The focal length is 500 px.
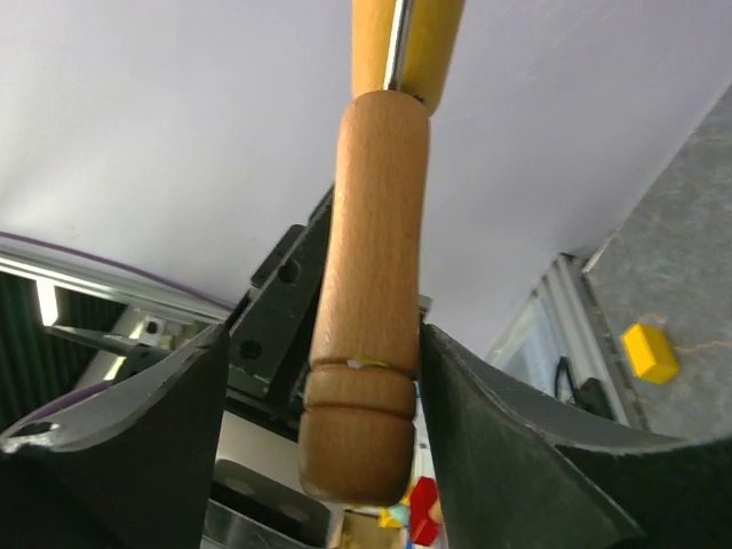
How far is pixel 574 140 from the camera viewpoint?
2.020 ft

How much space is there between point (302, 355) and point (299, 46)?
48.6 centimetres

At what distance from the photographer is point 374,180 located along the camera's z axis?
0.136m

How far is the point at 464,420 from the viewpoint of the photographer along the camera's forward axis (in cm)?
9.5

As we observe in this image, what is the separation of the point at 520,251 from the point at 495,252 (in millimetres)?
35

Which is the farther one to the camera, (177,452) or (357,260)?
(357,260)

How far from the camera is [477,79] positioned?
0.577m

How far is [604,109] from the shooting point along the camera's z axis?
590 millimetres

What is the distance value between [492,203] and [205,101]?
39.6cm

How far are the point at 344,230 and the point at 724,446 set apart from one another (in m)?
0.104

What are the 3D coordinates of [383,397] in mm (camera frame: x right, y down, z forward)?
(4, 28, 115)

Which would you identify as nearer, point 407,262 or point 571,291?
point 407,262

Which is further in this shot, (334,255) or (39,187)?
(39,187)

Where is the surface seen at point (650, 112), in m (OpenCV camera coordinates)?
(0.324, -0.185, 0.590)

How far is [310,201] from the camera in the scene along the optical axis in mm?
690

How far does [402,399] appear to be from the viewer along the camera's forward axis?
117 mm

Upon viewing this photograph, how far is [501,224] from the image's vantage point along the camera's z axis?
0.699m

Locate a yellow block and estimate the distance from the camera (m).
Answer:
(652,352), 0.475 m
